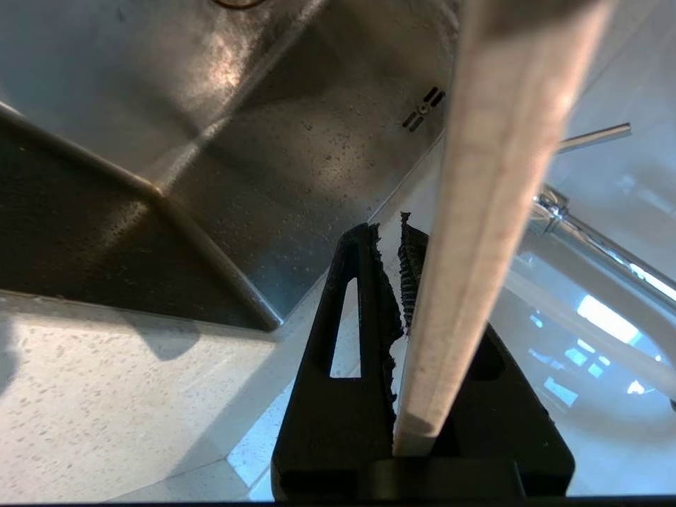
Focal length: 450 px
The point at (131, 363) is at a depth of 0.253 metres.
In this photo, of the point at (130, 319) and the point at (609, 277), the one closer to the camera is the point at (130, 319).
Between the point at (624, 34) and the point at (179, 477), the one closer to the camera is the point at (179, 477).
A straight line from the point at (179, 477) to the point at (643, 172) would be 0.539 metres long.
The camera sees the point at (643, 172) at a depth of 0.450 metres.
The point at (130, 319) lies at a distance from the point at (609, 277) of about 0.412 metres.
